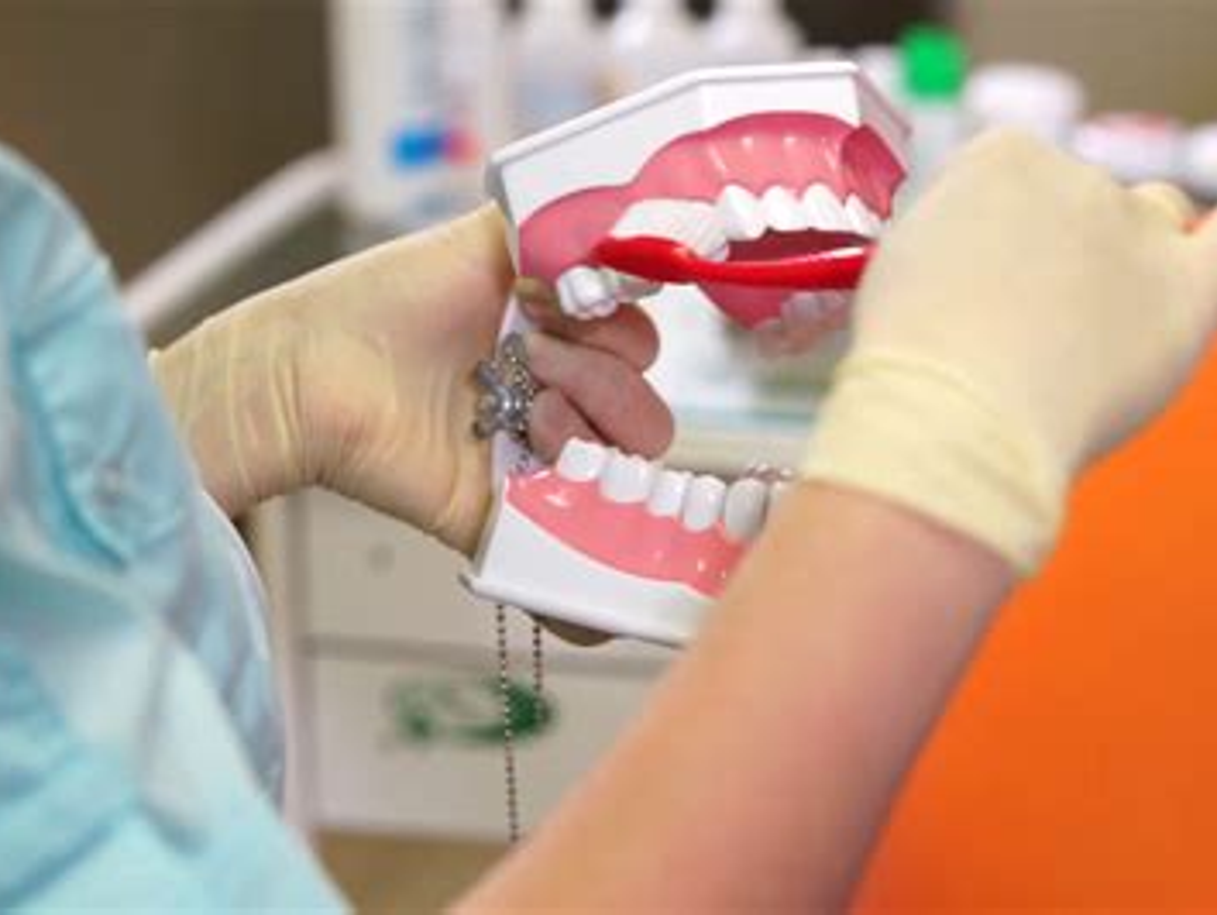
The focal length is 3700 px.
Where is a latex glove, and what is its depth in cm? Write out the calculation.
Position in the image: (397, 380)
Endpoints: (170, 400), (651, 359)
Span in the image = √((651 − 170)² + (400 − 359)²) = 483 px
Real span ≈ 13.4 cm
Depth = focal length × real span / span in the image = 3700 × 13.4 / 483 = 102.7 cm
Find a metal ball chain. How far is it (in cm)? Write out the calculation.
Position in the image: (510, 717)
Endpoints: (507, 610), (513, 844)
Span in the image = √((513 − 507)² + (844 − 610)²) = 234 px
Real span ≈ 7.0 cm
Depth = focal length × real span / span in the image = 3700 × 7.0 / 234 = 110.7 cm
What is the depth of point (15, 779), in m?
0.795
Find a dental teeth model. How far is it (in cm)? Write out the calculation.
Position in the image: (716, 235)
Endpoints: (565, 620), (764, 70)
Span in the image = √((764 − 565)² + (620 − 70)²) = 585 px
Real span ≈ 15.6 cm
Depth = focal length × real span / span in the image = 3700 × 15.6 / 585 = 98.7 cm
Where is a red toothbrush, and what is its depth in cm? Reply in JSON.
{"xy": [802, 270], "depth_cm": 93.8}
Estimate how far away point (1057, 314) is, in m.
0.827
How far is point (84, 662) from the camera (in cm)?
80.3
